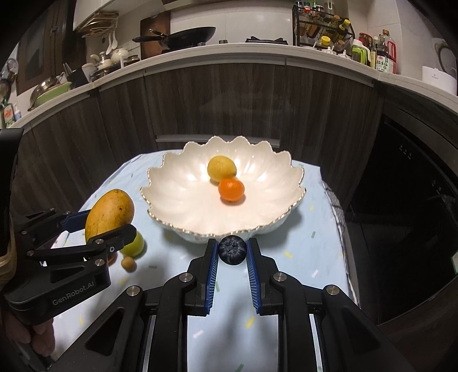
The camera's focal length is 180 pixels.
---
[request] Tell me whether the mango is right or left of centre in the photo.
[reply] left
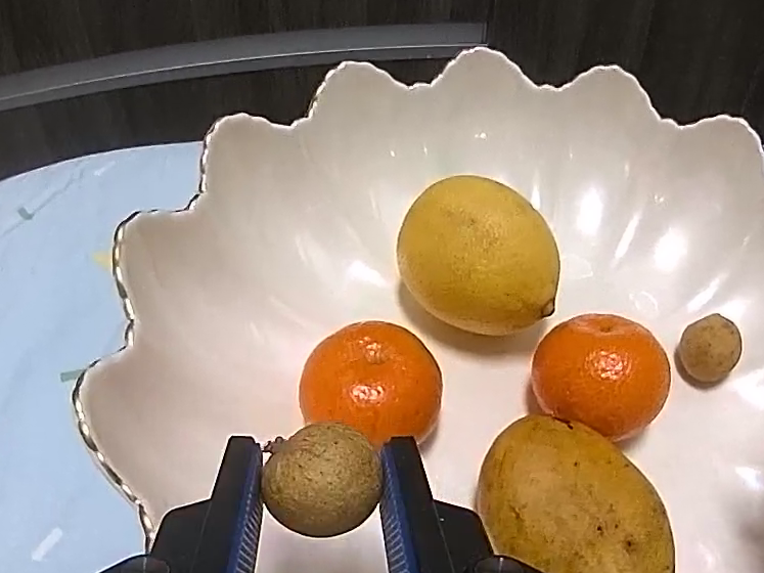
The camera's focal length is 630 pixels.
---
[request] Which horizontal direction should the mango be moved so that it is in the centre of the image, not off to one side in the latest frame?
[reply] left
